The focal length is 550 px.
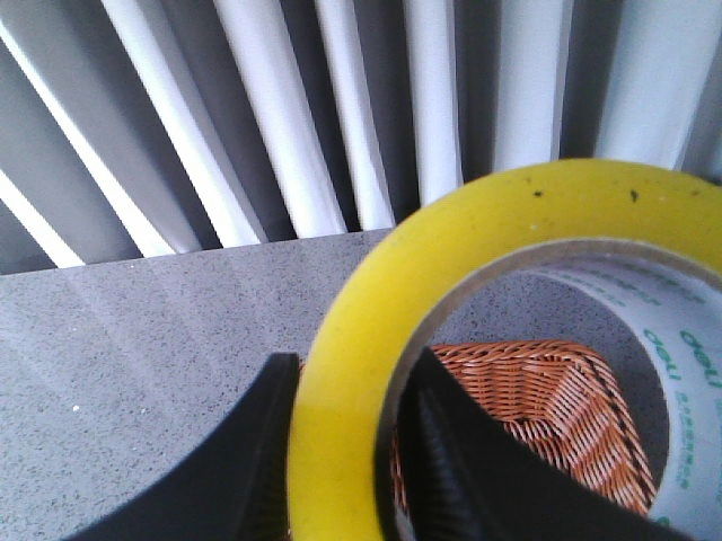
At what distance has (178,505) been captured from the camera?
0.210 feet

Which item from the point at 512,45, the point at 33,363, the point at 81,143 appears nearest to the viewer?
the point at 512,45

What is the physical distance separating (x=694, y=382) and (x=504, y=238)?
67mm

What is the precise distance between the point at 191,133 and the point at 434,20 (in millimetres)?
247

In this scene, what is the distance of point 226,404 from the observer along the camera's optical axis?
0.50m

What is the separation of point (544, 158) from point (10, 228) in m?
0.61

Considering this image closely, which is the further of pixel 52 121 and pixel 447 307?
pixel 52 121

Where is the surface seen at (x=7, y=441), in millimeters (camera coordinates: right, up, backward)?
(-326, -180, -512)

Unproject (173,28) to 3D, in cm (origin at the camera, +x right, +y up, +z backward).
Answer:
(-16.0, 18.5, -47.4)

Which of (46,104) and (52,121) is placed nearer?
(46,104)

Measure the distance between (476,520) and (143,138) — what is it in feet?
1.85

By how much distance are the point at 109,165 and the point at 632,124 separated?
1.665ft

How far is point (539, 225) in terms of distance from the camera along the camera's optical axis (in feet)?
0.30

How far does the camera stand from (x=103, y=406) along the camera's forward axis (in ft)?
1.71

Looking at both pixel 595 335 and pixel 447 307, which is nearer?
pixel 447 307

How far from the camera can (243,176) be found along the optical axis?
59.4cm

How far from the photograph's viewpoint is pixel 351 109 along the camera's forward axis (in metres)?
0.52

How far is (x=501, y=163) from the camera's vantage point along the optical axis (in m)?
0.58

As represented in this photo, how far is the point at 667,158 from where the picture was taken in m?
0.56

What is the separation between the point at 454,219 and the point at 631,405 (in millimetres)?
417

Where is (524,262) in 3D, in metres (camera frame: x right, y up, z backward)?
(0.027, -0.003, -0.091)

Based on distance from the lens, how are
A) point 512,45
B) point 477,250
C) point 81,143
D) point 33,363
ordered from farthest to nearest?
point 33,363
point 81,143
point 512,45
point 477,250

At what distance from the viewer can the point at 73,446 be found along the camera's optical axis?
1.627ft
